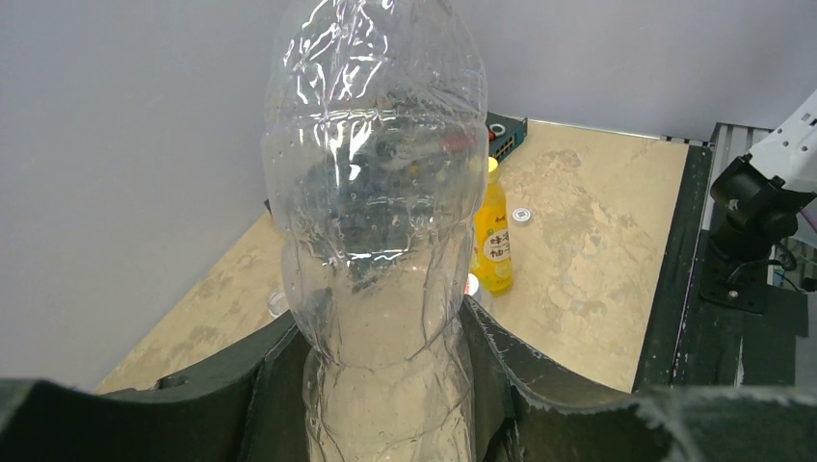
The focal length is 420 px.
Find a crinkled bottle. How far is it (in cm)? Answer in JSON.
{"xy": [376, 137], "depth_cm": 8.7}
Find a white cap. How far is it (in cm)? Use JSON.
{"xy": [520, 217], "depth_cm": 70.0}
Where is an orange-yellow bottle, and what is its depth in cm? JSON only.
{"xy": [491, 269], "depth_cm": 56.3}
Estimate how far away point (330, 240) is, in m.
0.091
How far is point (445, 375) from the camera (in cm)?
10.8
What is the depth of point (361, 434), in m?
0.107
